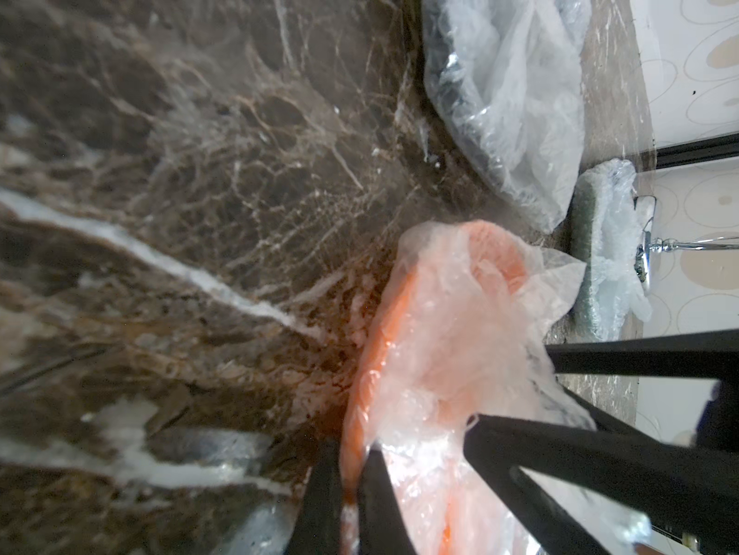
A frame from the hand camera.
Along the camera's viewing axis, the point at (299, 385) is 9.5 centimeters out.
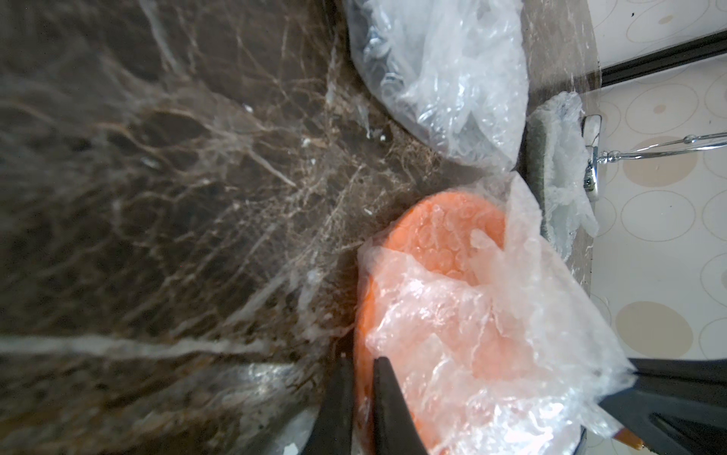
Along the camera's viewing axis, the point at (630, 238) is 57.0 centimeters out.
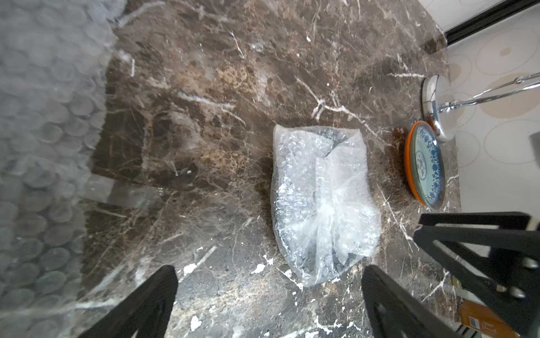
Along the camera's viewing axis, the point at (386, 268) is 29.1 centimeters out.
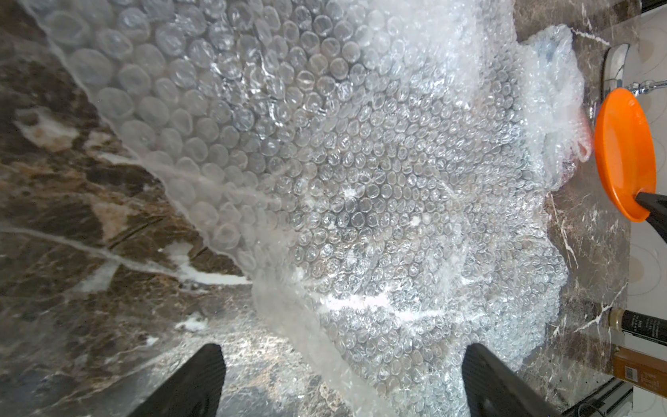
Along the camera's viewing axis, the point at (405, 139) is 19.5 centimeters out.
